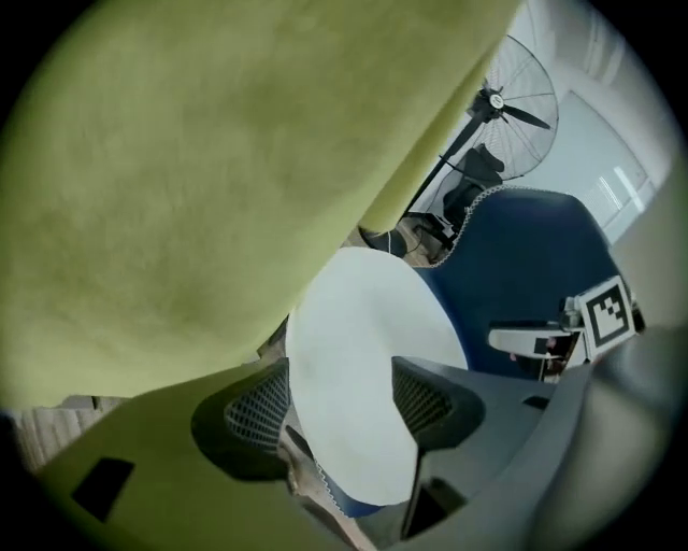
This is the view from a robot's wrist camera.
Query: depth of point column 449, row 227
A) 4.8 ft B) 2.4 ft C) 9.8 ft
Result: A) 4.8 ft
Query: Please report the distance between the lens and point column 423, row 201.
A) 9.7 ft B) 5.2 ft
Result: B) 5.2 ft
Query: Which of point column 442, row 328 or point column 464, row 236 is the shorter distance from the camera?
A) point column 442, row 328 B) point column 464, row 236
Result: A) point column 442, row 328
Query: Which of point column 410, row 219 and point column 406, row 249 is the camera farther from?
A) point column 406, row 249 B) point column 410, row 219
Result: B) point column 410, row 219
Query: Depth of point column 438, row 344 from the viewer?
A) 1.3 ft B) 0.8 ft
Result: B) 0.8 ft
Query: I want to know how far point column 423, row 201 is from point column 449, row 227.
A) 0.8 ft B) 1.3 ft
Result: B) 1.3 ft
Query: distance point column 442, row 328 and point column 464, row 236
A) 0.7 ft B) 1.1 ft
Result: A) 0.7 ft
